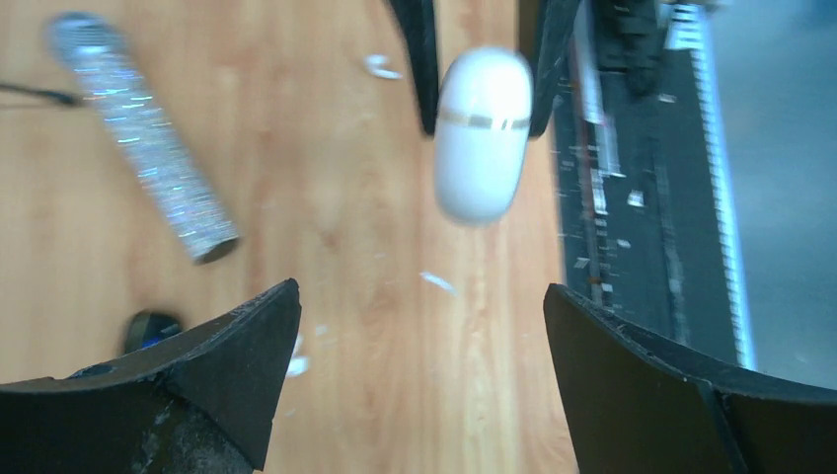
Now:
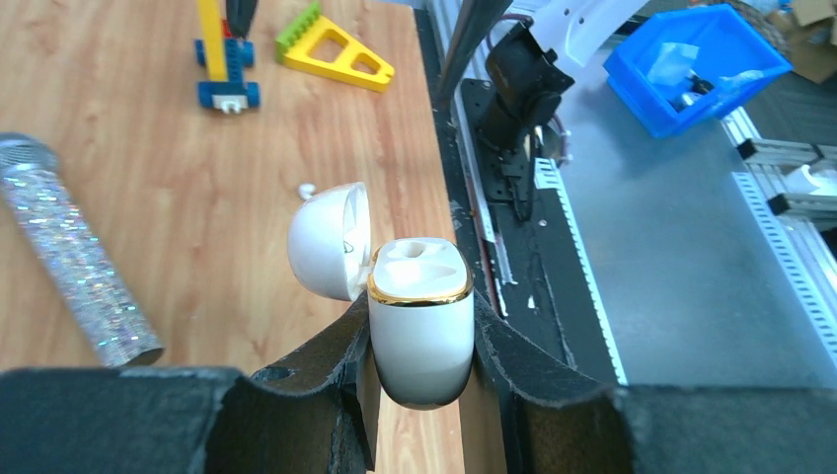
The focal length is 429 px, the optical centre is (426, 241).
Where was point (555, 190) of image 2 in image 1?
[691, 51]
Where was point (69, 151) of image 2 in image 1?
[135, 29]
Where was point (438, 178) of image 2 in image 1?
hidden
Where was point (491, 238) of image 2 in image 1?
[593, 118]
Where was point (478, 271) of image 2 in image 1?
[572, 158]
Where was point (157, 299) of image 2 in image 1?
[231, 188]
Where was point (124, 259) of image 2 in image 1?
[198, 146]
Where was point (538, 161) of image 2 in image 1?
[674, 9]
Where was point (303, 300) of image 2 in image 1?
[372, 192]
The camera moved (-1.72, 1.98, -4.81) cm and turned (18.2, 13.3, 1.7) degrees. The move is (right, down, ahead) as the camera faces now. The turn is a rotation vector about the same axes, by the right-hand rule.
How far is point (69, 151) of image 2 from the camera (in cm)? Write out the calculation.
In image 1: (135, 29)
Lens distortion: small
Without the rotation = (135, 29) rotated by (-18.2, -13.3, -1.7) degrees = (-1, 166)
Disparity in x = -1 - 69 = -70 px
Pixels from centre = -1 - 426 = -427 px
Depth = (focal length * move right - pixels from centre * move ahead) / disparity = (429 * (-1.72) - (-427) * (-4.81)) / (-70) = (-737.88 - 2053.87) / (-70) = -2791.75 / (-70) = 39.9 cm
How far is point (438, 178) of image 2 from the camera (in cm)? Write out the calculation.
In image 1: hidden, so can't triangulate
Estimated depth ~ 51.2 cm
